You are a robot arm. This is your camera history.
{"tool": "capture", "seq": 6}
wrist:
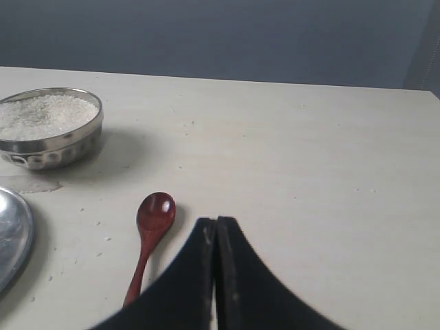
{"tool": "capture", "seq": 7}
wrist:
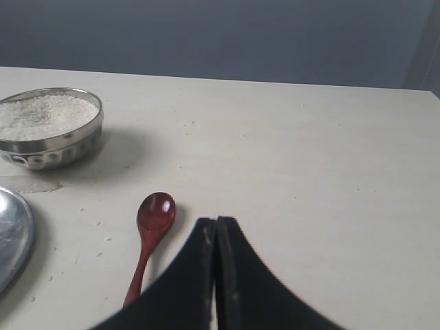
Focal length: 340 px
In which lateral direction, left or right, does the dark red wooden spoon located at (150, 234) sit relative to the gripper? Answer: Left.
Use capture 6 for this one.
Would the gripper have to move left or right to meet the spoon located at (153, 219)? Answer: Left.
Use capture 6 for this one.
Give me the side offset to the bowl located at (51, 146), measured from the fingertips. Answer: Left by 18 cm.
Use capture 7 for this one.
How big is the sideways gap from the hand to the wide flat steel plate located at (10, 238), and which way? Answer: Left by 20 cm.
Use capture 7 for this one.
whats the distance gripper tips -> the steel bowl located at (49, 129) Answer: 36 cm.
